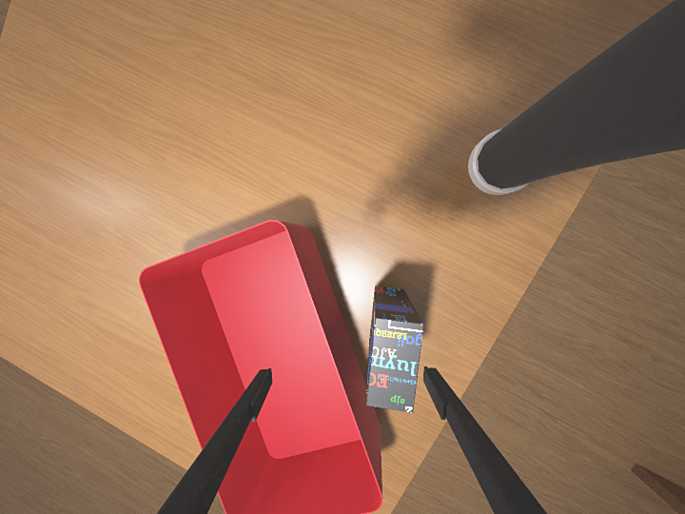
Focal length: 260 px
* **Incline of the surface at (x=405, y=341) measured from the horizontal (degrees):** 0
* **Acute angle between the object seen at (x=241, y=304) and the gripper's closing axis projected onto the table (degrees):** 71
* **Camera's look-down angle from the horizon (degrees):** 82
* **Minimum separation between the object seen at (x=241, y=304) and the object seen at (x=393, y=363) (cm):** 3.0
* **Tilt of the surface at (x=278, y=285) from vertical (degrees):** 90
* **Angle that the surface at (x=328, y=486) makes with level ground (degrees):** 90
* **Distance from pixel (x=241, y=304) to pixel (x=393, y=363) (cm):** 29.8
